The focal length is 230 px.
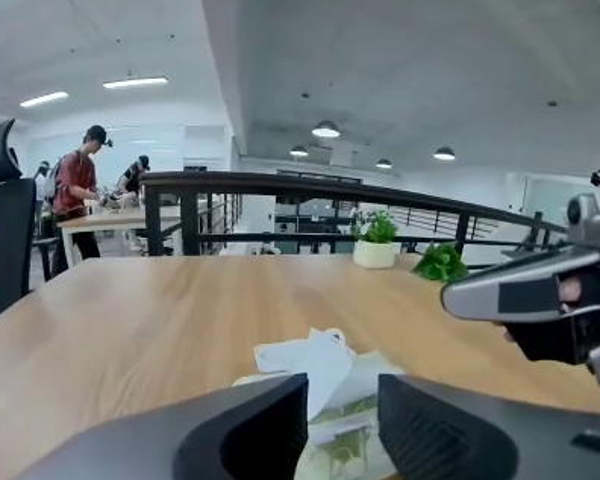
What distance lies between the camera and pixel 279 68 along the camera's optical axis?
373.1 cm

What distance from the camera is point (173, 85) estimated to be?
389.2 centimetres

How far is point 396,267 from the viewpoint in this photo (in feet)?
2.20

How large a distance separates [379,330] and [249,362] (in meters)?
0.20

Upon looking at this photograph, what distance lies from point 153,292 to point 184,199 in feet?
1.63

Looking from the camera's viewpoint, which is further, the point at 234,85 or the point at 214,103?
the point at 214,103

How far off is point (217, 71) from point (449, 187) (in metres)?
5.88

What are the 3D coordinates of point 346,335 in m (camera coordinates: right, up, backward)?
(0.067, -0.144, -0.321)

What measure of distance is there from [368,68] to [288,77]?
1.49 m

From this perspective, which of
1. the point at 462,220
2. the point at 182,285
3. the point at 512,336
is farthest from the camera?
the point at 462,220

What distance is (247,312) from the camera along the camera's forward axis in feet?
1.26

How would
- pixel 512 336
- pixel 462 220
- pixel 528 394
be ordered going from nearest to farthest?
pixel 512 336 → pixel 528 394 → pixel 462 220

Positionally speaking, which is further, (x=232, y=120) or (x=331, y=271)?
(x=232, y=120)

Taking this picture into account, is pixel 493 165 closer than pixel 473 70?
No

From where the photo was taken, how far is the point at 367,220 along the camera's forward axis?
25.97 inches

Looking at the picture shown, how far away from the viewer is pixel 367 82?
390.1cm

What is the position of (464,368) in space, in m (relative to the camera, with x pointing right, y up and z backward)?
(0.213, -0.170, -0.225)

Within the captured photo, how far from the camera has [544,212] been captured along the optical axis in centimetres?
360.7

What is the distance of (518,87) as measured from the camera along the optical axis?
255.3 cm

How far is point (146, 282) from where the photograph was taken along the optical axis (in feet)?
1.61

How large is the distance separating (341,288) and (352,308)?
96 mm

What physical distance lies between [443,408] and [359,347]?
0.27m

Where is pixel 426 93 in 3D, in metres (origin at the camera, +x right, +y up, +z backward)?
(2.398, 3.055, -3.799)
